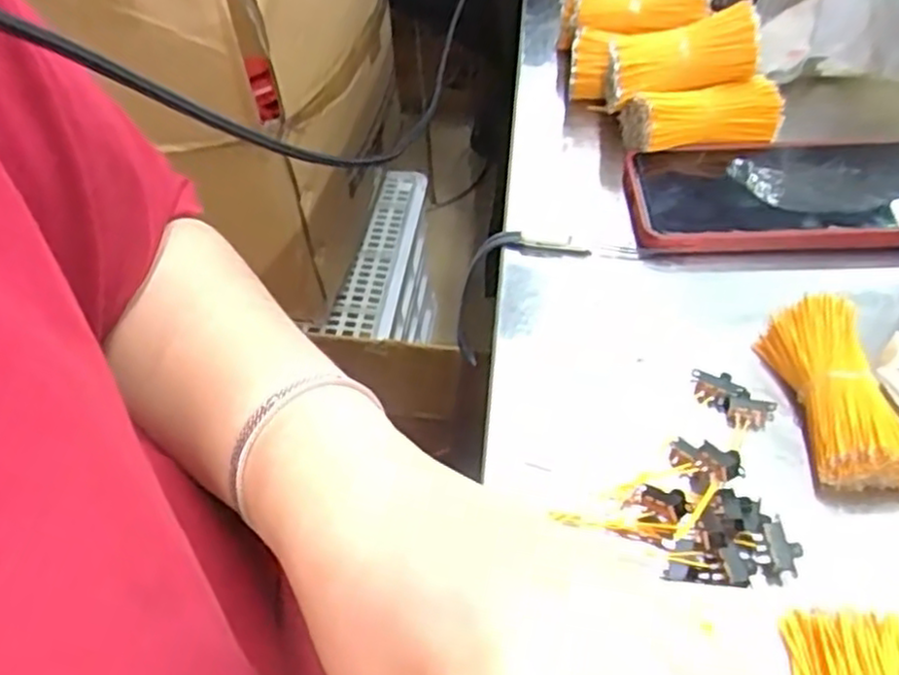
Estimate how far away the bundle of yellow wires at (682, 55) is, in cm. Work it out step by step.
Edge pixels: (608, 74), (759, 37)
Real span ≈ 9.2 cm
Span in the image = √((759 - 608)² + (74 - 37)²) = 155 px
Focal length ≈ 720 px
Distance = focal length × real span / span in the image = 720 × 9.2 / 155 = 42.7 cm
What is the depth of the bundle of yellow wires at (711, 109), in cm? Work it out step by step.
Edge pixels: (621, 133), (784, 106)
Real span ≈ 9.8 cm
Span in the image = √((784 - 621)² + (133 - 106)²) = 165 px
Distance = focal length × real span / span in the image = 720 × 9.8 / 165 = 42.8 cm
